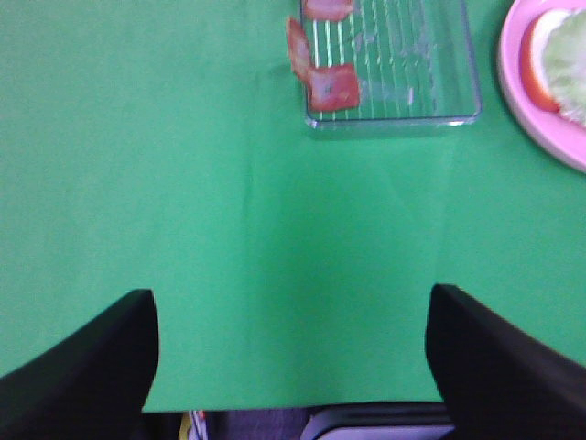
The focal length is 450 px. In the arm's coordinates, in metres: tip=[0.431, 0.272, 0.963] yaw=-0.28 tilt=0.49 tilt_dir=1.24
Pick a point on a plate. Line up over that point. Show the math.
Plate: pixel (558, 135)
Going straight down, the gripper lands at: (277, 277)
Error right in the image ≈ 0.233 m
Error up in the image ≈ 0.120 m
Image right, in the arm's axes = (cos(yaw), sin(yaw)) = (cos(-0.28), sin(-0.28)) = (0.961, -0.276)
Image up, in the arm's axes = (-sin(yaw), cos(yaw)) = (0.276, 0.961)
Move = error right × image right + error up × image up = 0.233 × (0.961, -0.276) + 0.120 × (0.276, 0.961) = (0.257, 0.051) m
New position = tip + move = (0.431, 0.272) + (0.257, 0.051) = (0.688, 0.323) m
Length of the move = √(0.257² + 0.051²) = 0.262 m
Lined up before the move (within 0.02 m)? 0.262 ≥ 0.02, so no
